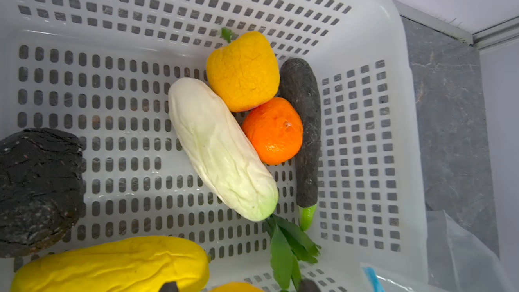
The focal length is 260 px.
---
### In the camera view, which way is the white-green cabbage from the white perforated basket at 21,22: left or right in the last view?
Right

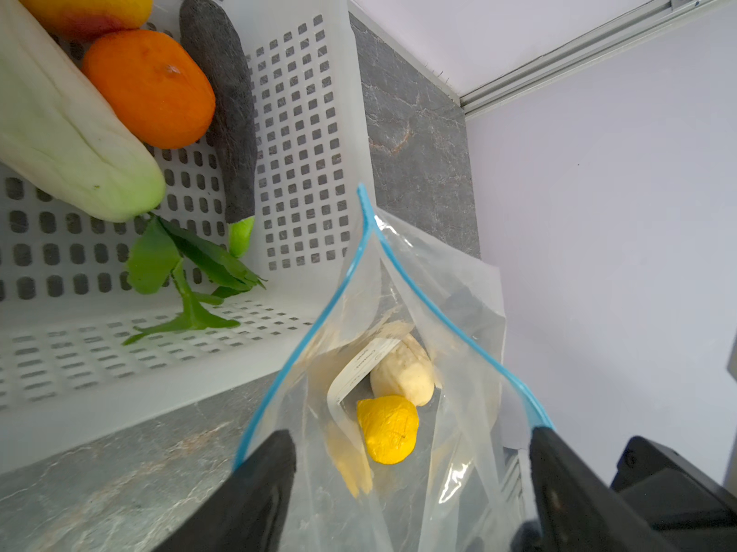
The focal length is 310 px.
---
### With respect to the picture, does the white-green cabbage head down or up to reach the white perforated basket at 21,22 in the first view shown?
Up

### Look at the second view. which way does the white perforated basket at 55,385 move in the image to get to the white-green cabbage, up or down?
Up

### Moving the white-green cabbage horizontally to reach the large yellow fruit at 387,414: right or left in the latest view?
Right

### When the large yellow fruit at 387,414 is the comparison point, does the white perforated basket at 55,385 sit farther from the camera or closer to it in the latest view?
Closer

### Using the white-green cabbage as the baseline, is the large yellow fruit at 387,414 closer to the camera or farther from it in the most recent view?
Farther

